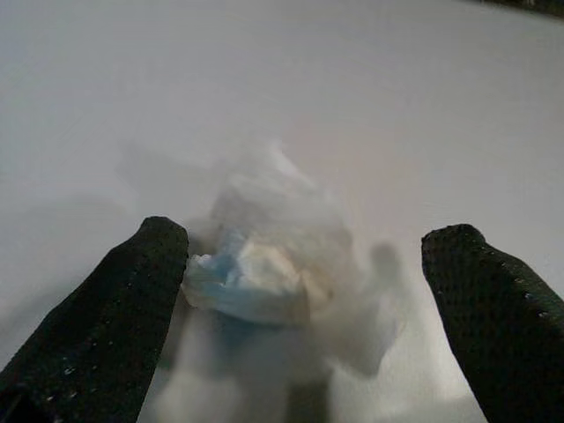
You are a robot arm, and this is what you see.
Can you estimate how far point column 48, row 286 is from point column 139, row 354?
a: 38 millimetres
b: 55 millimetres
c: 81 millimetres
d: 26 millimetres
b: 55 millimetres
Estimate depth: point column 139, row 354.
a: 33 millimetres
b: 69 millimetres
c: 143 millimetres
b: 69 millimetres
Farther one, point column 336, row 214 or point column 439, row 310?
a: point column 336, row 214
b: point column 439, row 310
a: point column 336, row 214
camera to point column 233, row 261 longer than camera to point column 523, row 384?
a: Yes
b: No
a: Yes
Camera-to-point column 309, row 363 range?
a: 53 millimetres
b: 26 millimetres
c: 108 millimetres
c: 108 millimetres
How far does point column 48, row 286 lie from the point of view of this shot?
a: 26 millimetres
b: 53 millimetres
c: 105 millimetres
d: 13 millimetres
c: 105 millimetres
